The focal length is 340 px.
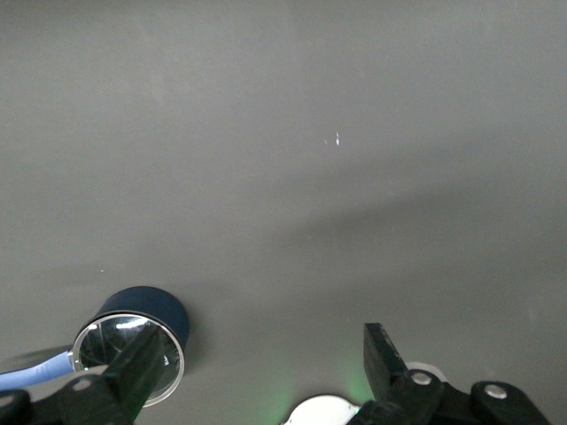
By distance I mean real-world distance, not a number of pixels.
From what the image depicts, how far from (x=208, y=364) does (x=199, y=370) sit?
0.89 inches

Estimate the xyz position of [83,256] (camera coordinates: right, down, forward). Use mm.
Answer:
(-337, 66, 566)

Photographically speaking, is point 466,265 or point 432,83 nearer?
point 432,83

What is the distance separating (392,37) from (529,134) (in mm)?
280

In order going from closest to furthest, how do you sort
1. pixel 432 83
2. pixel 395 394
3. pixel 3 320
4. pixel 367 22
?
pixel 395 394 → pixel 367 22 → pixel 432 83 → pixel 3 320

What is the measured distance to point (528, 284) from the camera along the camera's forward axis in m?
0.65

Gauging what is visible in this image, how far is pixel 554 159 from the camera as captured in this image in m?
0.57

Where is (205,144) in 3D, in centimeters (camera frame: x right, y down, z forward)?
(-12.5, -11.0, 52.5)

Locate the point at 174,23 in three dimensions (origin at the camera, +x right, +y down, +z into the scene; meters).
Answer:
(-0.154, -0.266, 0.470)

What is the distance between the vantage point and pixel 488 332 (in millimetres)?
678

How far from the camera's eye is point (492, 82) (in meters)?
0.53

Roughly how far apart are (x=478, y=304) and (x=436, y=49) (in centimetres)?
46.8

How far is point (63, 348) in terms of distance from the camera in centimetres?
61.5

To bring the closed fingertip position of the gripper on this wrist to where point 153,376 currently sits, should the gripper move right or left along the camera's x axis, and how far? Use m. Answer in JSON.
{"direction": "left", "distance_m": 0.044}

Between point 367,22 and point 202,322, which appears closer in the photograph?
point 367,22

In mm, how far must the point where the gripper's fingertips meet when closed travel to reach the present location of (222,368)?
558

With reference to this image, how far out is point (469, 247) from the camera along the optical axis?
61.6cm

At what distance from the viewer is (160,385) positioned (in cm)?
55.8

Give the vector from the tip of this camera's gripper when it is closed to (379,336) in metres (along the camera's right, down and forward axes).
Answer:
(0.046, -0.016, -0.032)

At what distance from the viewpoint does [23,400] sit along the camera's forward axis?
9.7 cm

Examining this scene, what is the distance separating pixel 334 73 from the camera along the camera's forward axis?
50.6cm

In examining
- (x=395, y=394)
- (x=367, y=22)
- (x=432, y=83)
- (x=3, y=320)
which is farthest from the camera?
(x=3, y=320)

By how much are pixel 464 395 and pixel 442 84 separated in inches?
20.65

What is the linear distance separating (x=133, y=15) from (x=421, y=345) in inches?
29.25

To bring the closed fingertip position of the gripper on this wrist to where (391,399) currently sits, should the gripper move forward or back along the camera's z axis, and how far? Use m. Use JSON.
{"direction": "back", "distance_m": 0.071}

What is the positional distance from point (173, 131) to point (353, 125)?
0.906ft
